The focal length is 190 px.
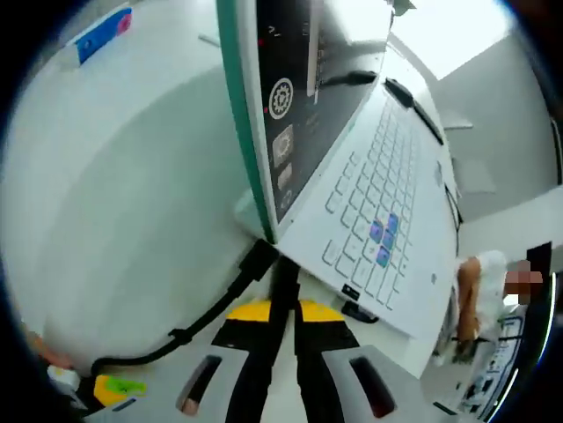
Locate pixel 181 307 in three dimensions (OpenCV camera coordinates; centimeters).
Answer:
(-6.8, 6.1, 9.6)

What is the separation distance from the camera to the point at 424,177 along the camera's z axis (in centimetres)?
22.7

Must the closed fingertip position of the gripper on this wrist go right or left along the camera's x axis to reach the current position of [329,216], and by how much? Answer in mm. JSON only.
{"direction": "right", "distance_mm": 19}

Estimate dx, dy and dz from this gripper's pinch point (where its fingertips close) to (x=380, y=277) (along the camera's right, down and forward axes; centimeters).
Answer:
(7.0, 0.0, 1.2)

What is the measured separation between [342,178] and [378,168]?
5.8 centimetres

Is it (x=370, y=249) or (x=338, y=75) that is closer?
(x=338, y=75)

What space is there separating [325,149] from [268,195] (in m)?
0.06

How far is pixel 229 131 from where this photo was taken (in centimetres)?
14.0

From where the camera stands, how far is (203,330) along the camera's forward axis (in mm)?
97

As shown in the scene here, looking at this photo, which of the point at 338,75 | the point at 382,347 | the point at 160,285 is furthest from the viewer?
the point at 382,347

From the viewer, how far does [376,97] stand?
22.9cm

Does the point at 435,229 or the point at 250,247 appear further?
the point at 435,229

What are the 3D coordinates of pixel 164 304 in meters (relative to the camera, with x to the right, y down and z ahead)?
(-0.080, 0.060, 0.092)

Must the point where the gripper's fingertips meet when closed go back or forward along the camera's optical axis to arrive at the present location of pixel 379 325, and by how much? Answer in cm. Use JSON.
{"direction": "forward", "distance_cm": 2.6}

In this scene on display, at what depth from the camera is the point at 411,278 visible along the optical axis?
6.33 inches

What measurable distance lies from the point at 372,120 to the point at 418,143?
0.454 ft

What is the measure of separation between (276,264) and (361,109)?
0.20m

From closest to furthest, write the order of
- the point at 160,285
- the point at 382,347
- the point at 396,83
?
the point at 160,285
the point at 382,347
the point at 396,83

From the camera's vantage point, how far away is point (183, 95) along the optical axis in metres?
0.13

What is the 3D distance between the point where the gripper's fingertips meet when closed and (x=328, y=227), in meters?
0.05

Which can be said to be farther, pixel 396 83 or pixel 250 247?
pixel 396 83

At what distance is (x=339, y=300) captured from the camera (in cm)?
14.2

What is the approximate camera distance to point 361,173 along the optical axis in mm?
158

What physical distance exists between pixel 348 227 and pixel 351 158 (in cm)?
6.5

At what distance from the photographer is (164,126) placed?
118 millimetres

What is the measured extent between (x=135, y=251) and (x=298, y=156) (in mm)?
118

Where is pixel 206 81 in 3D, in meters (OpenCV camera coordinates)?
(-0.082, -0.134, 0.143)
